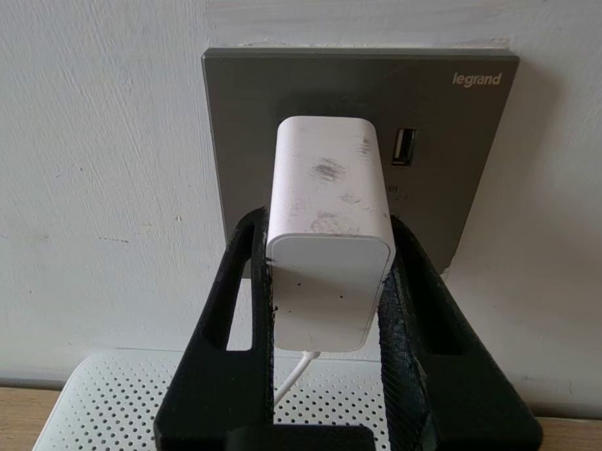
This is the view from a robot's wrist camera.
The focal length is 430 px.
Question: From which side should air be blown at the dark grey wall socket to move it away from the photo's middle, right or left? Answer in JSON.
Answer: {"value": "left"}

Question: Looking at this photo, which side of the dark grey wall socket holds the white adapter, left or right? Answer in JSON.
Answer: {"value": "left"}

Question: If the photo is revealed on screen with an upward wipe, which of the white adapter or the dark grey wall socket shows up first? Answer in JSON.
Answer: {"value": "the white adapter"}

Question: Which is safer from a crop that removes the top part of the photo, the dark grey wall socket or the white adapter? Answer in JSON.
Answer: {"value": "the white adapter"}

